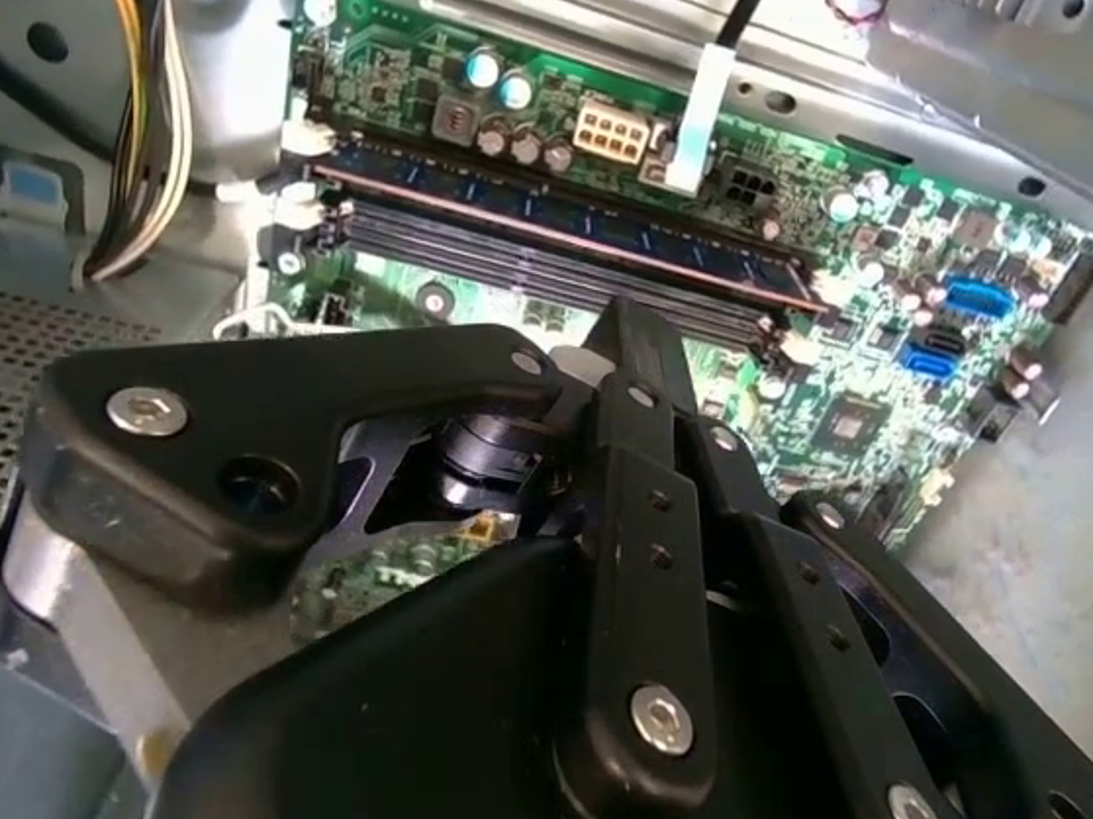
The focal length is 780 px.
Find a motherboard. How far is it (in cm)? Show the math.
Position in the image: (866, 304)
Edge pixels: (332, 150), (1052, 406)
Size in the image = √((1052 − 332)² + (406 − 150)²) = 764 px
True size ≈ 23.3 cm
Depth = focal length × true size ÷ size in the image = 780 × 23.3 ÷ 764 = 23.8 cm
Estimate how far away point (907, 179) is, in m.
0.226
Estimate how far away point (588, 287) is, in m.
0.233
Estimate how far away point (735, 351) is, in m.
0.249
